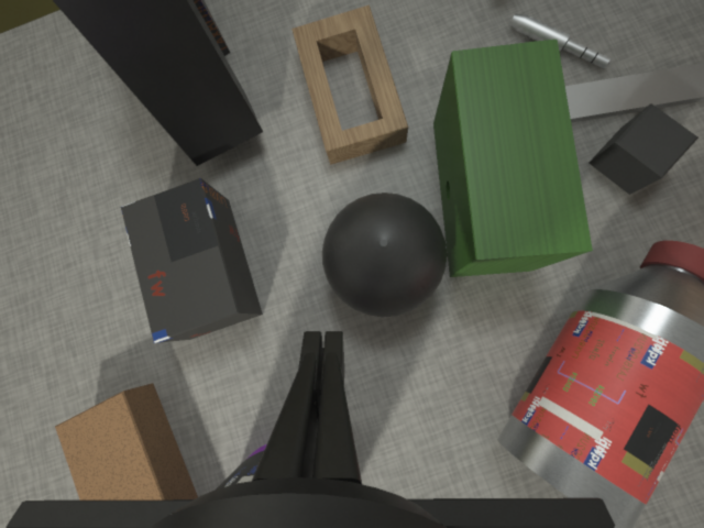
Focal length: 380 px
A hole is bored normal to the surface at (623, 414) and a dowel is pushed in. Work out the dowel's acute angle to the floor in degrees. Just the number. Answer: 76
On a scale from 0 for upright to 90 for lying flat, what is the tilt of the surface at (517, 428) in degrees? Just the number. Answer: 10
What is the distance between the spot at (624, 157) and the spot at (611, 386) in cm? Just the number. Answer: 13
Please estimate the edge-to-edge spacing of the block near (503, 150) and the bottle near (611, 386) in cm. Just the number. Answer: 2
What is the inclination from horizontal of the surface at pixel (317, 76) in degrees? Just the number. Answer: 0
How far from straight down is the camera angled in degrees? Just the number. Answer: 10
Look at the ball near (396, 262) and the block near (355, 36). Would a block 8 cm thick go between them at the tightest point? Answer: No
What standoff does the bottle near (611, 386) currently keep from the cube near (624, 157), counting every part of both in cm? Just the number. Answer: 4
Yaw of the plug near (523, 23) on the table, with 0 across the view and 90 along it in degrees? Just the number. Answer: 32
